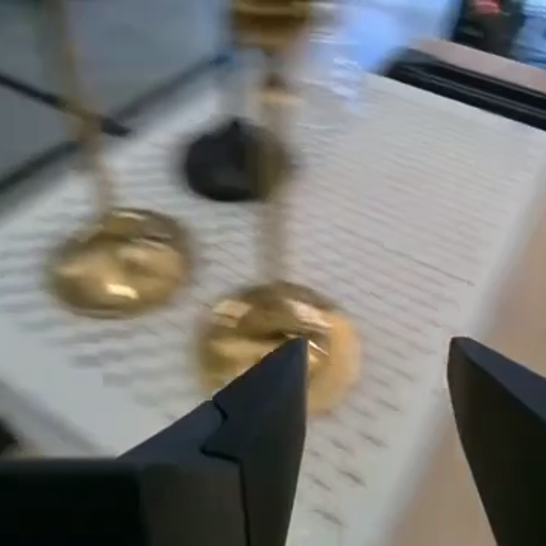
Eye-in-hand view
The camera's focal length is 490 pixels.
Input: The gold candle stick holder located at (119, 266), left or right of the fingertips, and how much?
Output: 7.9 in to the left or so.
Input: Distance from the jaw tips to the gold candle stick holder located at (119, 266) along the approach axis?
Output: Roughly 12.0 in ahead of the tips.
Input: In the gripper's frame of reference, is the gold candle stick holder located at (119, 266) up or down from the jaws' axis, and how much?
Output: You'd move 3.2 in down.
